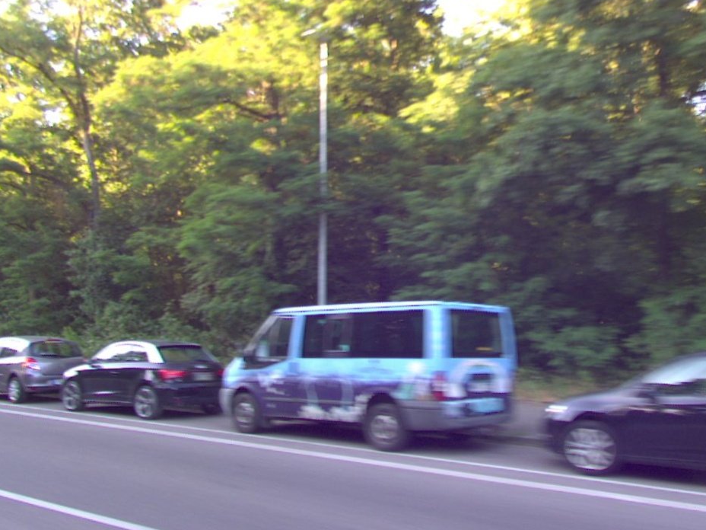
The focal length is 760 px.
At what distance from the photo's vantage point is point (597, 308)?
60.8 feet

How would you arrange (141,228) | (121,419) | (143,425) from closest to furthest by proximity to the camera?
(143,425) → (121,419) → (141,228)

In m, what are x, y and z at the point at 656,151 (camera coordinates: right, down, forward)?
(5.80, -2.10, 14.14)

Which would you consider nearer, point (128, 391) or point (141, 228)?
point (128, 391)

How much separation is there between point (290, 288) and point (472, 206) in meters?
6.11

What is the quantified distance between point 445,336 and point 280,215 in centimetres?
1191

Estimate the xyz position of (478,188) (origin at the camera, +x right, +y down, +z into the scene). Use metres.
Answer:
(2.61, -1.54, 15.65)

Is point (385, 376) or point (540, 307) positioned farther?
point (540, 307)

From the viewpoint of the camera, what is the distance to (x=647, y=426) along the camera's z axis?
7700mm

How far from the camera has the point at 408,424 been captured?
9.76 meters

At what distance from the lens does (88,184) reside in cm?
3708

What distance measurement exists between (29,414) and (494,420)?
9.93 meters

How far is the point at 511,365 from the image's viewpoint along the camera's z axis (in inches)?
426

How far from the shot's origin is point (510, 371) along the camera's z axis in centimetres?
1076

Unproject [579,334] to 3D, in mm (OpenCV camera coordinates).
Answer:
(4878, 1446, 15877)

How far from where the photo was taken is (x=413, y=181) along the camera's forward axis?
20661 millimetres

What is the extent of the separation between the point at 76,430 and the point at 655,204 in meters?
11.2

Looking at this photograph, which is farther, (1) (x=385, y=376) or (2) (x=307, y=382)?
(2) (x=307, y=382)

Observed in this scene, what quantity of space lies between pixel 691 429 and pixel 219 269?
18345mm

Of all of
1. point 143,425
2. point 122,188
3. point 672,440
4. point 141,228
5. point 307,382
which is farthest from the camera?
point 122,188

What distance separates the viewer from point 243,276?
22301mm

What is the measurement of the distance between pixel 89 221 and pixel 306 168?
55.1 ft

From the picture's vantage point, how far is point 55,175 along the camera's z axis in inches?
1265
